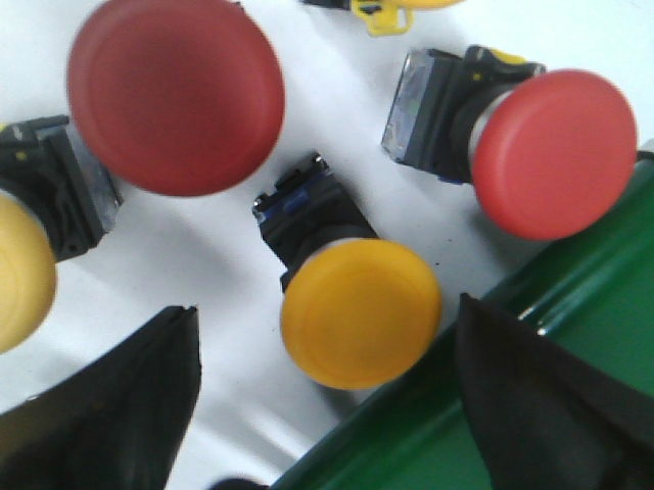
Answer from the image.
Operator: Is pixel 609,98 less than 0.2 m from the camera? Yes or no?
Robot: yes
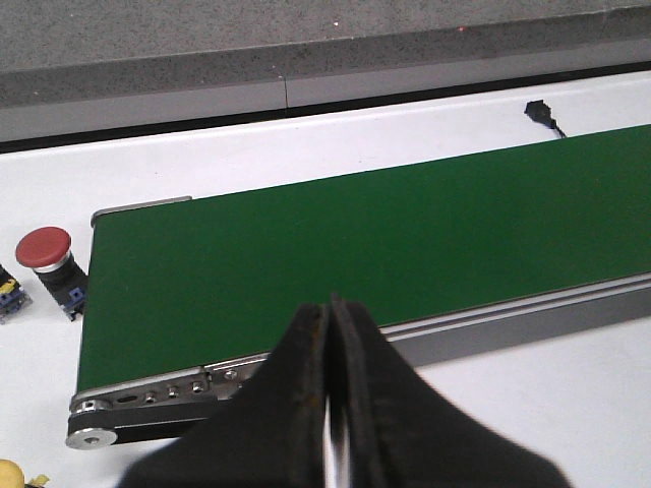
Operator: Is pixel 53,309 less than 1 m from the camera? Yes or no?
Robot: yes
